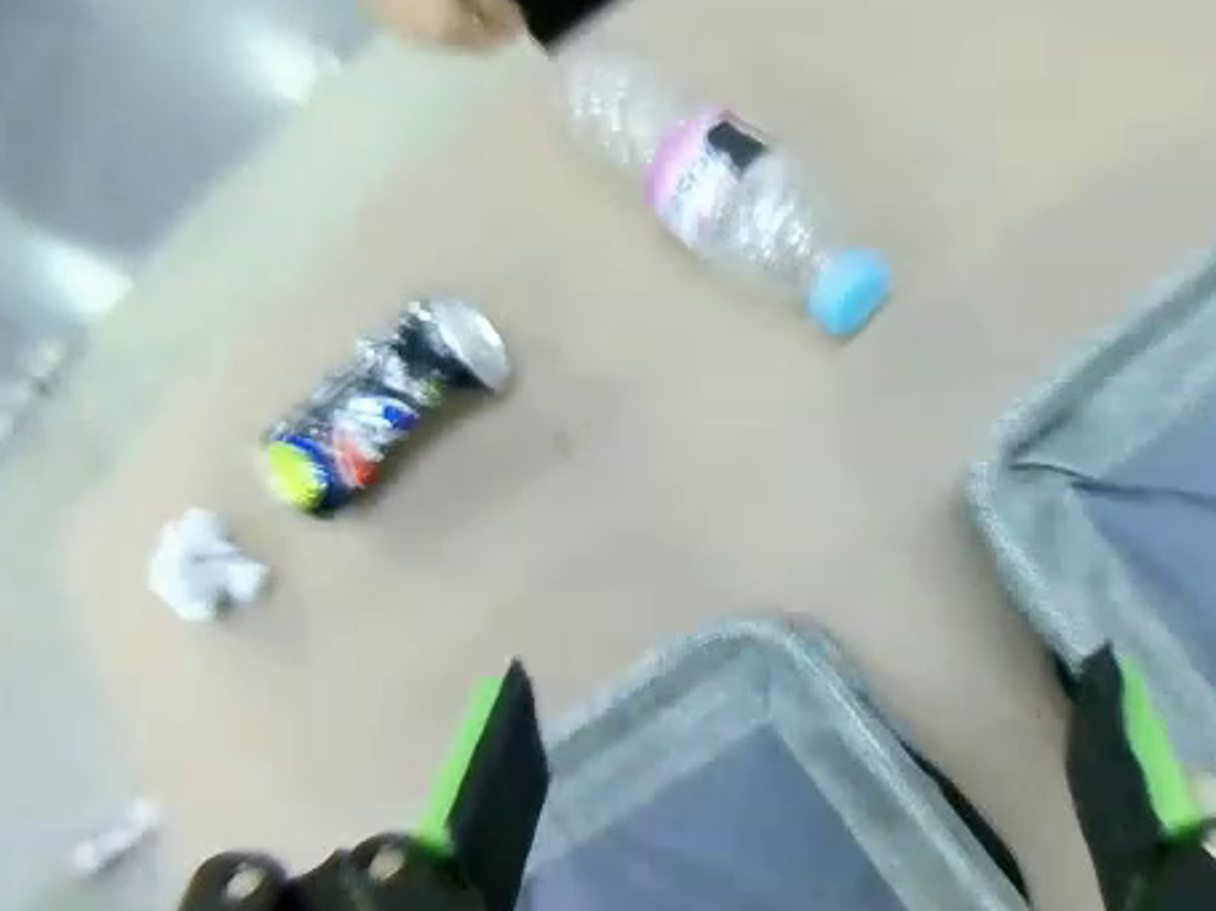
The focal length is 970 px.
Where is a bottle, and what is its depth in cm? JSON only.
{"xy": [730, 199], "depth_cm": 36.0}
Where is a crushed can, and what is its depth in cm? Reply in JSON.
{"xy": [327, 447], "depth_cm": 39.0}
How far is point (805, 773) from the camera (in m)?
0.36
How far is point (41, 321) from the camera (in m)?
1.67
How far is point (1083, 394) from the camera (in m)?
0.33
